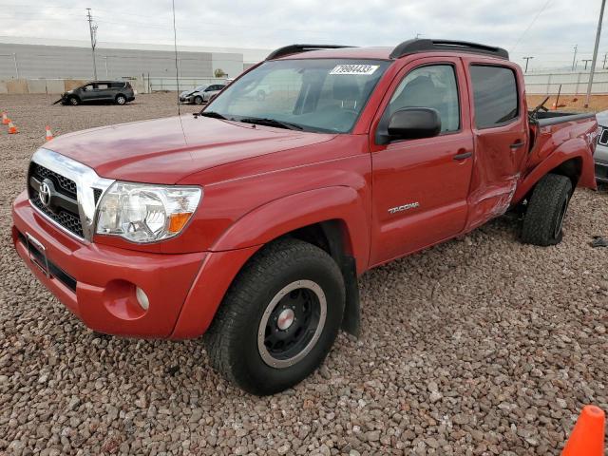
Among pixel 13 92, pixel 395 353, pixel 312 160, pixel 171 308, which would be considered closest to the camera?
pixel 171 308

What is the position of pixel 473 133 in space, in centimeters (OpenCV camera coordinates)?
(122, -68, 337)

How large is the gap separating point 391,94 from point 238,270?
1.46 metres

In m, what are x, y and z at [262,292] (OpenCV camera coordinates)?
(-0.19, 0.30, 2.17)

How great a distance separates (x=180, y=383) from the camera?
2590 millimetres

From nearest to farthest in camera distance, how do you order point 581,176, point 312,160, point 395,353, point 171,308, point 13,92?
point 171,308, point 312,160, point 395,353, point 581,176, point 13,92

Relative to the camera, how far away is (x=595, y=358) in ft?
9.43

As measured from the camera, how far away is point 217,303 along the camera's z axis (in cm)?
208

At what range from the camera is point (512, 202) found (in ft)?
14.6

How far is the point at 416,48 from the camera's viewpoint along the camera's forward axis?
10.1 feet

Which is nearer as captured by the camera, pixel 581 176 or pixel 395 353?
pixel 395 353

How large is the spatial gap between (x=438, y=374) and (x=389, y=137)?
1.40 metres

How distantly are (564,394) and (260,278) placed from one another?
179 centimetres

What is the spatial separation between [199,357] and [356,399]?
96 centimetres

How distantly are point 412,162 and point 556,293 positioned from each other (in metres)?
1.84

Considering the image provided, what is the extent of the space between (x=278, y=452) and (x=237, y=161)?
1.36 m

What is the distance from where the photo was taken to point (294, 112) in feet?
9.91

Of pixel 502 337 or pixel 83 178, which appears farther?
pixel 502 337

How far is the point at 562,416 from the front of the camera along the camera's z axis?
7.84 feet

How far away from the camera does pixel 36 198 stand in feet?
8.92

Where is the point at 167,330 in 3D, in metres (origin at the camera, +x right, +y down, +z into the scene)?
(-0.60, 0.45, 2.07)

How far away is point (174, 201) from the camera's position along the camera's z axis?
1.99 m
